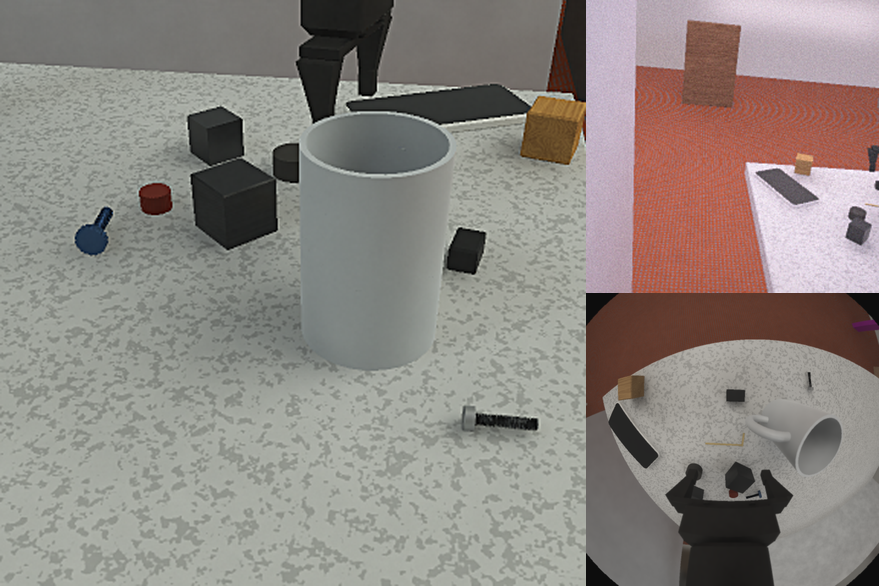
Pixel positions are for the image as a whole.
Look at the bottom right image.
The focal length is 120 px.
How far forward along the gripper's axis does the hex key near (728, 444) sit relative to the gripper's fingertips?
(a) 11.1 centimeters
(b) 4.9 centimeters
(c) 7.4 centimeters
(c)

How far are the gripper fingertips from the cap near (695, 466)?
(a) 9.7 centimeters
(b) 5.2 centimeters
(a)

Left/right offset of the cube near (739, 477) with respect to the end effector?
right: 1.5 centimeters

tool tip to the block near (735, 395), distance please
(a) 10.0 centimeters
(b) 6.1 centimeters
(a)

How far forward must the end effector still travel before its fingertips draw even with the cube near (739, 477)?
(a) 7.4 centimeters
(b) 3.9 centimeters
(b)

